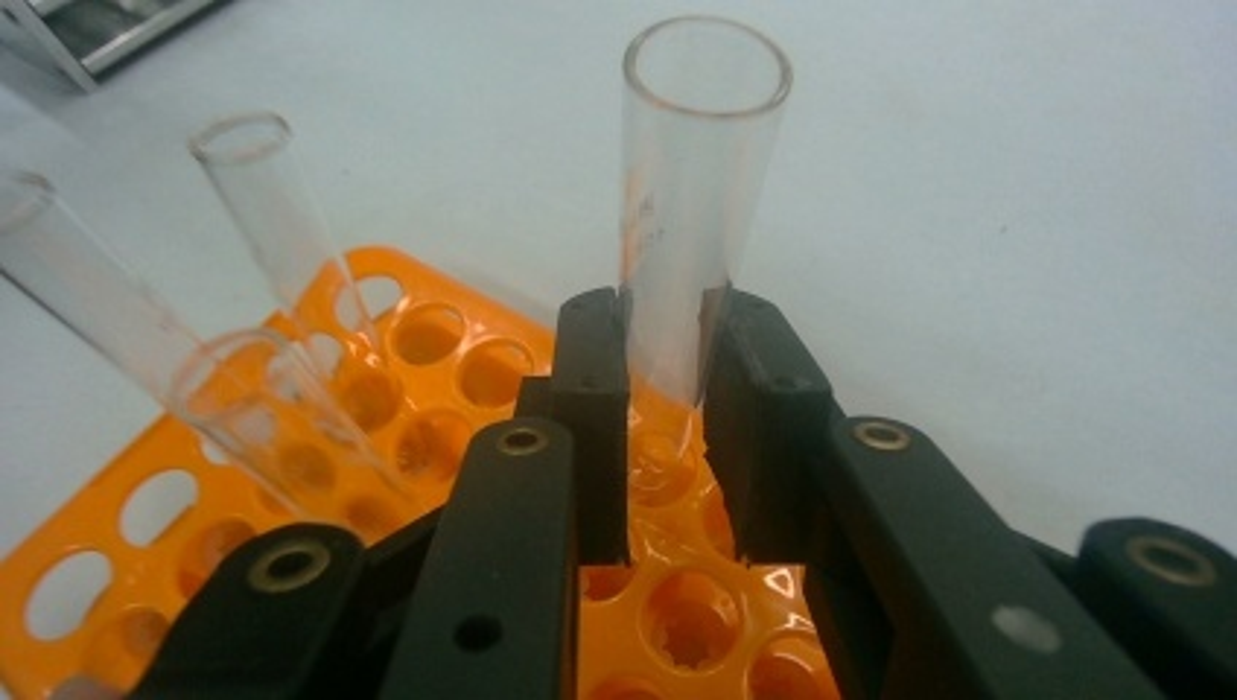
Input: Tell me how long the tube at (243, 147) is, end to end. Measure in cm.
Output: 7.1 centimeters
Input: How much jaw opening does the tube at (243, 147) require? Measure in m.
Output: 0.015 meters
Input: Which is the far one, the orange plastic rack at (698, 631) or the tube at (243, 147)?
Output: the orange plastic rack
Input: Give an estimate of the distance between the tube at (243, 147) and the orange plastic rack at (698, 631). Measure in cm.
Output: 11.9 centimeters
